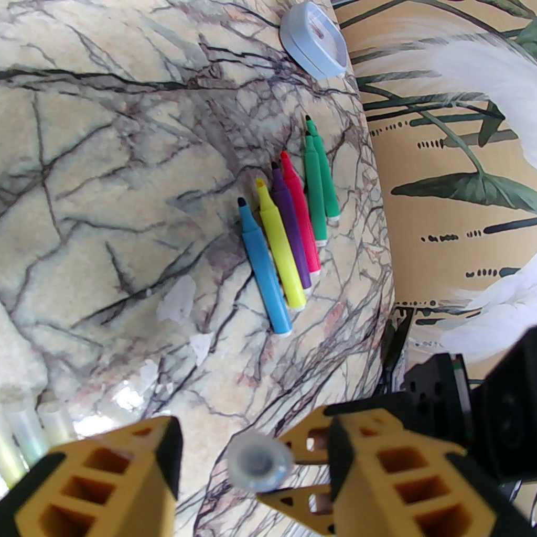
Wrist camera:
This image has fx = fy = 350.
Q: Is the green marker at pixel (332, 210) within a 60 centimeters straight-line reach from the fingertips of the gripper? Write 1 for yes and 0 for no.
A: 1
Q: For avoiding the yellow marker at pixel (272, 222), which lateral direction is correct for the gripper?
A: Left.
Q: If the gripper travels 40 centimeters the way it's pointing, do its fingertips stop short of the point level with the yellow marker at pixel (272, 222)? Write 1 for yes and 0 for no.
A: 0
